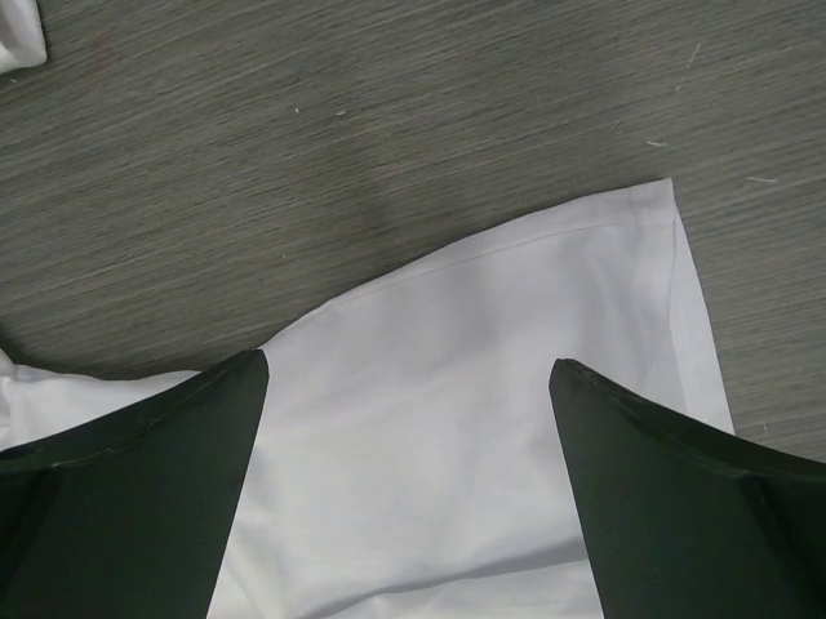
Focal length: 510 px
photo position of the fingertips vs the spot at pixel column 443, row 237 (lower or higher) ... lower
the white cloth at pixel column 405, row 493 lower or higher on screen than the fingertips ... lower
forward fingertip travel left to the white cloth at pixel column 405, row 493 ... 1.4 centimetres
